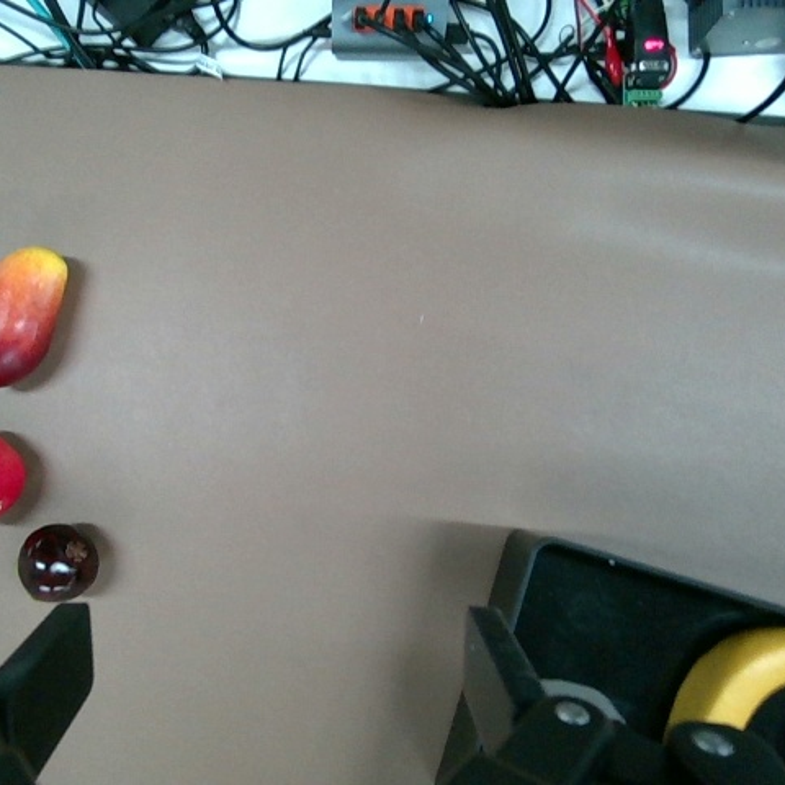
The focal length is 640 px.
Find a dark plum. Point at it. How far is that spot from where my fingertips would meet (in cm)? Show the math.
Where the fingertips would meet: at (277, 639), depth ≈ 16.4 cm
Dark plum: at (54, 561), depth ≈ 48.2 cm
Ahead = object depth − fingertip depth = 48.2 − 16.4 = 31.8 cm
Right of the fingertips ≈ -19.0 cm
Down from the fingertips ≈ 6.2 cm
Distance = √(ahead² + right² + down²) = √(31.8² + (-19.0)² + 6.2²) = 37.6 cm
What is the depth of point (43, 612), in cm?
53.3
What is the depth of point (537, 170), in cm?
51.6
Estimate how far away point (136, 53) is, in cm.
55.0
